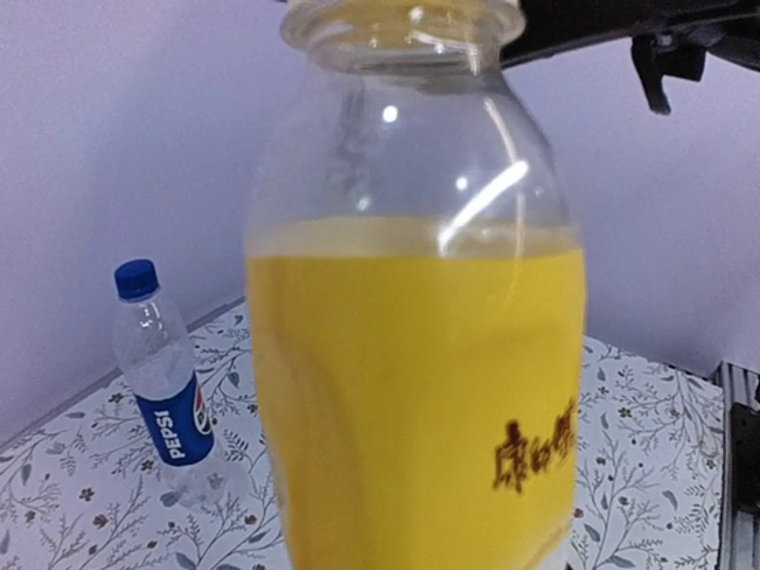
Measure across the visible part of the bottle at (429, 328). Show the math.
Real size ≈ 3.6 cm
Edge pixels: (252, 328), (581, 328)
Size in the image = 581 - 252 = 329 px
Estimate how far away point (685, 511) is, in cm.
41.6
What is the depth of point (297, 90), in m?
0.666
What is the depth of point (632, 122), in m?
0.571
